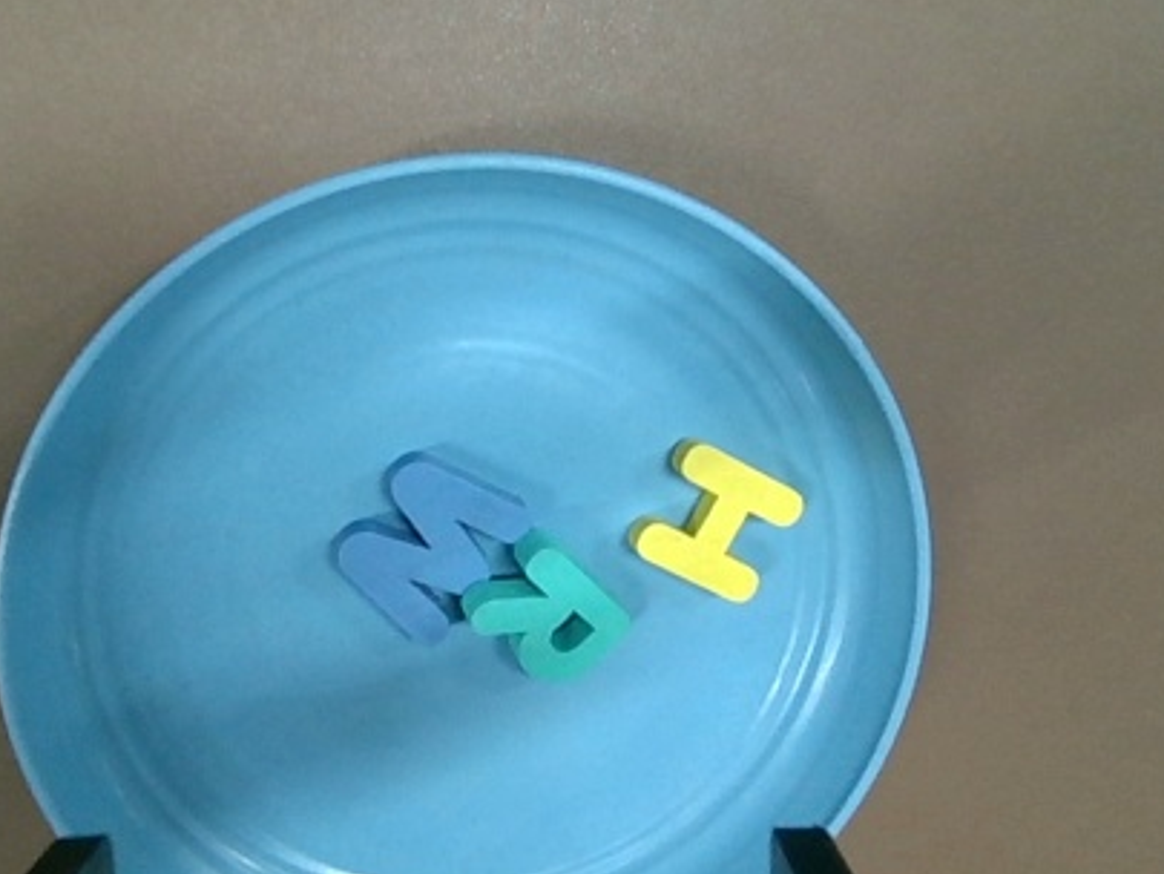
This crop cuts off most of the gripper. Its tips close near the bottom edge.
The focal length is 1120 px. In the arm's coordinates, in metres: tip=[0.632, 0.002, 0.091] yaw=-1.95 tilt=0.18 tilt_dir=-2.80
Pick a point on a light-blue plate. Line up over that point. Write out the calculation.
Light-blue plate: pixel (461, 613)
Spot straight below the gripper: (421, 617)
Offset right in the image ≈ 0.010 m
Offset up in the image ≈ -0.003 m
Image right, in the arm's axes = (cos(yaw), sin(yaw)) = (cos(-1.95), sin(-1.95)) = (-0.370, -0.929)
Image up, in the arm's axes = (-sin(yaw), cos(yaw)) = (0.929, -0.370)
Move = offset right × image right + offset up × image up = 0.010 × (-0.370, -0.929) + (-0.003) × (0.929, -0.370) = (-0.006, -0.008) m
New position = tip + move = (0.632, 0.002) + (-0.006, -0.008) = (0.626, -0.006) m
Length of the move = √((-0.006)² + (-0.008)²) = 0.010 m
Lined up already (within 0.02 m)? 0.010 < 0.02, so yes
